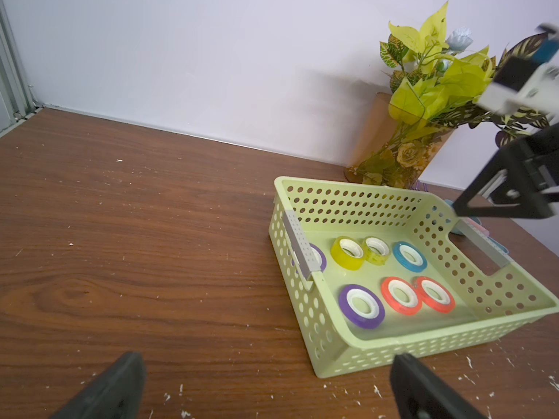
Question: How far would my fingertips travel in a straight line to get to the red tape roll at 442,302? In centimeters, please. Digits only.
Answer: 35.1

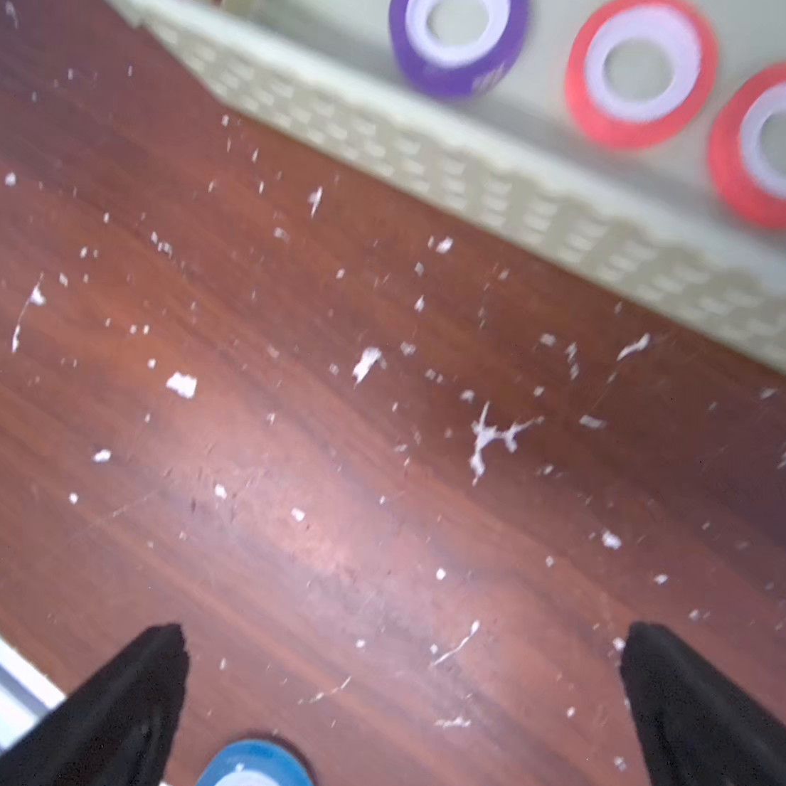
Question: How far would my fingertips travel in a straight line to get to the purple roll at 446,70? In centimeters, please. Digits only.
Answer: 20.2

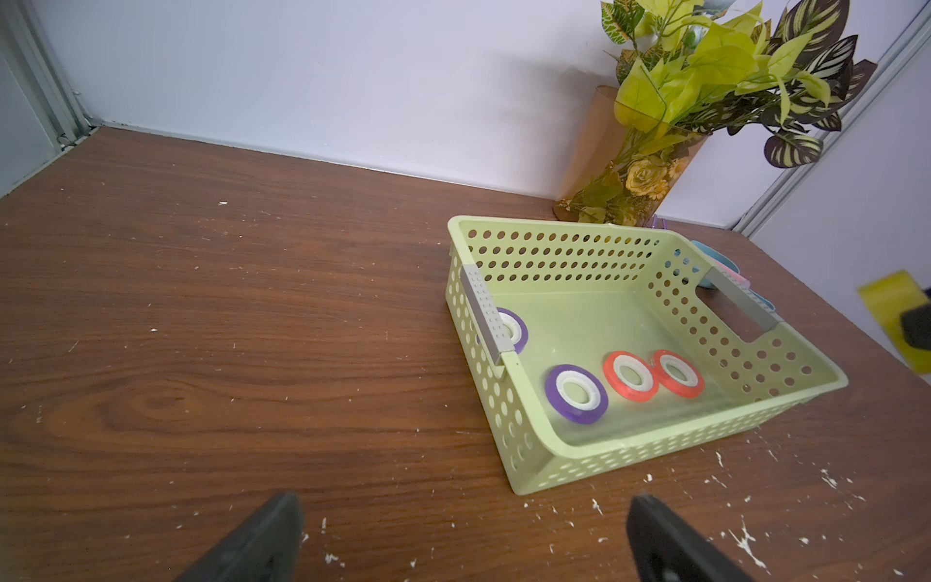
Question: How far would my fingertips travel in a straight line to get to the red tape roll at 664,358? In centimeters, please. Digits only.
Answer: 33.5

